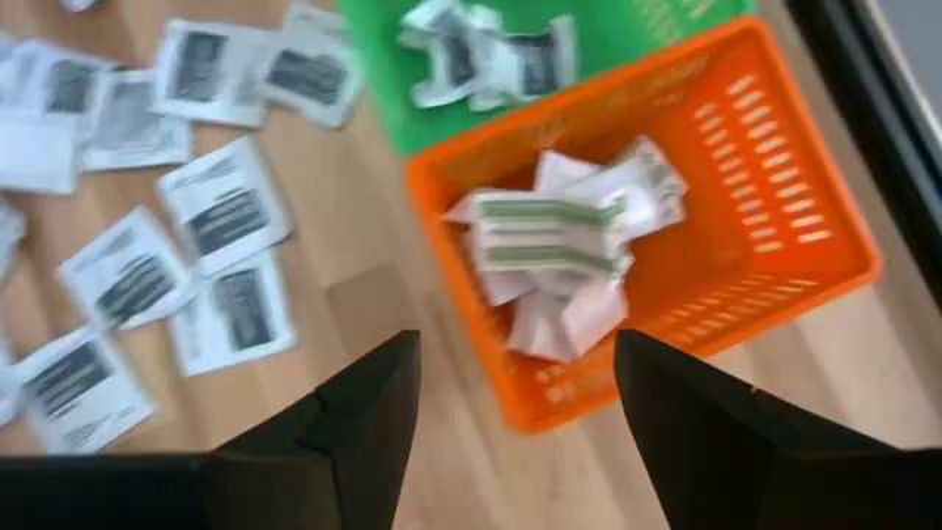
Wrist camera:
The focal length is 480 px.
Does the small white packet located at x=86, y=399 have to be shifted right or left in the frame to come in line with the gripper? Format: JSON

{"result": "right"}

Tell me whether the white printed packet located at x=125, y=277 needs to go down or up in the image to reach the small white packet located at x=86, y=399. Format: JSON

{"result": "down"}

If we drive the gripper forward 20 cm, do the fingertips go past the point where they'd be even with the small white packet located at x=86, y=399? Format: JSON

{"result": true}

Based on the image, should the gripper go right or left to steer clear of the white printed packet located at x=125, y=277? Format: JSON

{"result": "right"}

